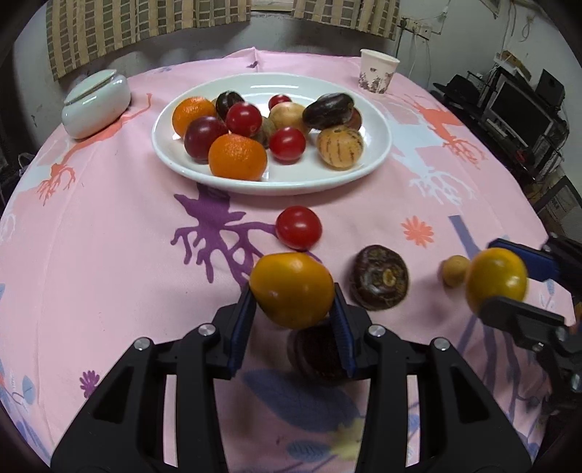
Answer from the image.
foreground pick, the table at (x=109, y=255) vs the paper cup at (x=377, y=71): the table
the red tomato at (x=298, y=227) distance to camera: 140 mm
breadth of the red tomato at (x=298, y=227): 30 mm
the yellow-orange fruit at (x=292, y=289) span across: 41 mm
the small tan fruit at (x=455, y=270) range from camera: 139 mm
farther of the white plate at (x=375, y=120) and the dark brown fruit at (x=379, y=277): the white plate
